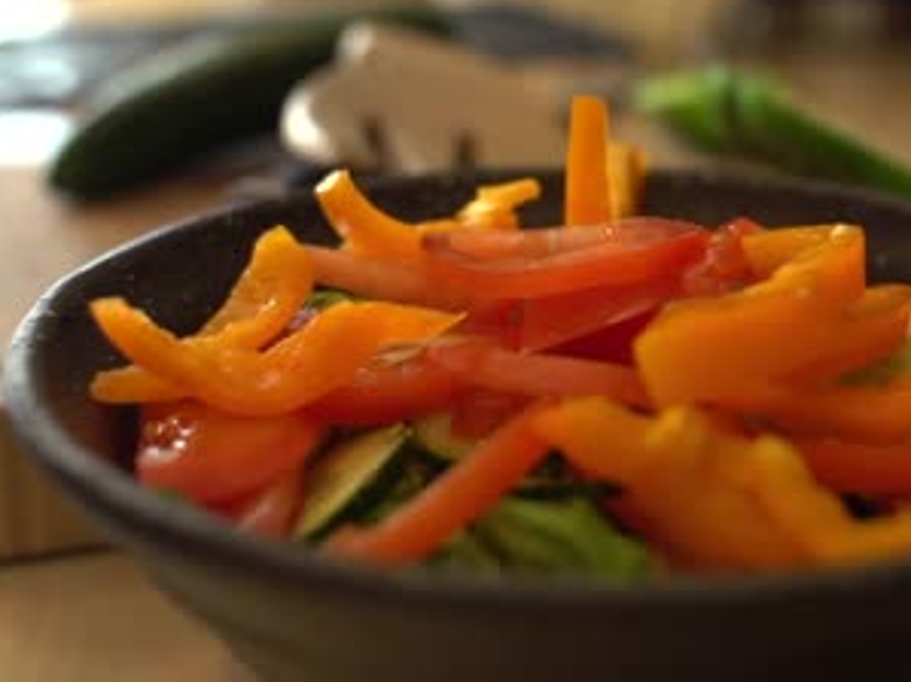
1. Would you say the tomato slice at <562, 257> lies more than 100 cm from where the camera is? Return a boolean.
False
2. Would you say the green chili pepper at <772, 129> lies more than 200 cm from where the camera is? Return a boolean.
False
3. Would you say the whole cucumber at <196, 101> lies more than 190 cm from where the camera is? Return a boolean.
False
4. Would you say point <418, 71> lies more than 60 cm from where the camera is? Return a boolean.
True
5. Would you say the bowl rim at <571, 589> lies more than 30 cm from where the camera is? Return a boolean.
True
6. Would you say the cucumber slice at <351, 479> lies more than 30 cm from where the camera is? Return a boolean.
True
